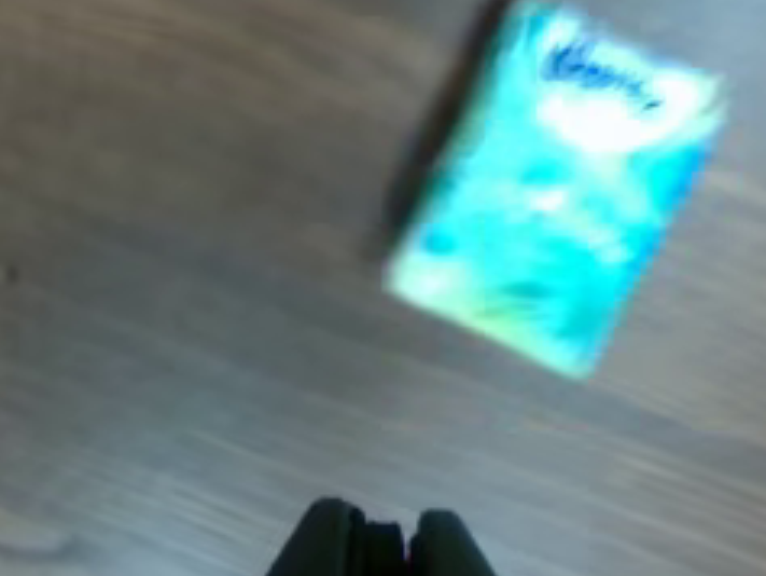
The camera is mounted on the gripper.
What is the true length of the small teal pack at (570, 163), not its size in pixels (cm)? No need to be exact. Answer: 7 cm
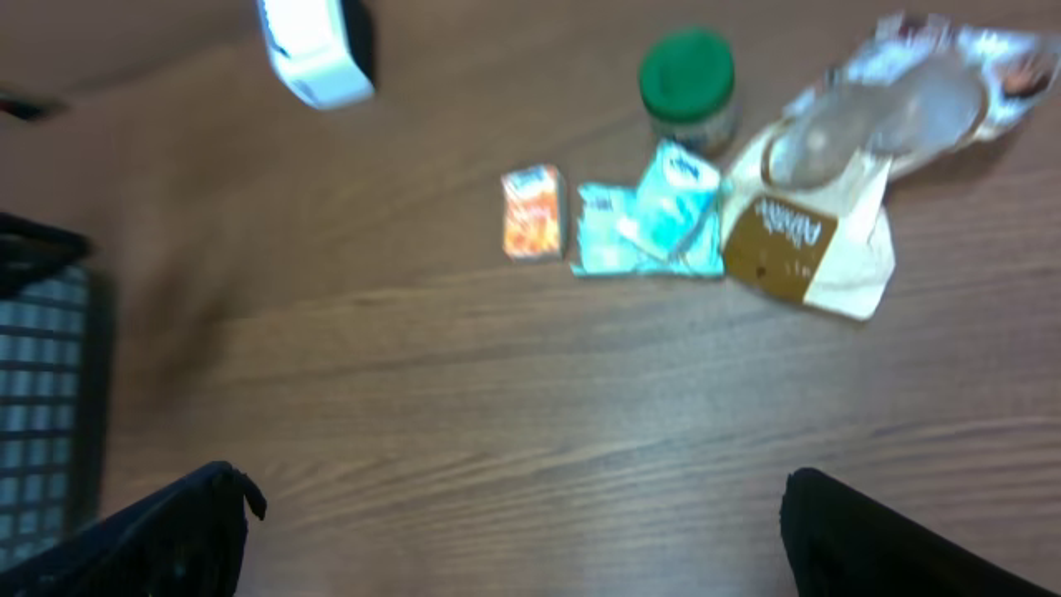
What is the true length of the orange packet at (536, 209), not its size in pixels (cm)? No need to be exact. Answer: 8 cm
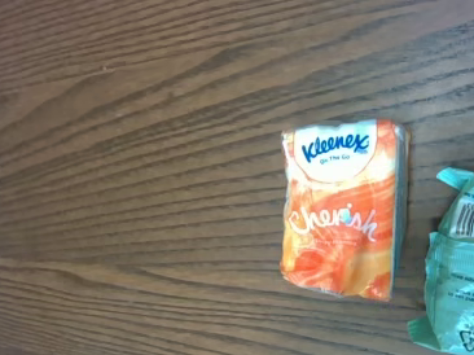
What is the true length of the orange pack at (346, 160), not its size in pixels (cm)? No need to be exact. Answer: 7 cm
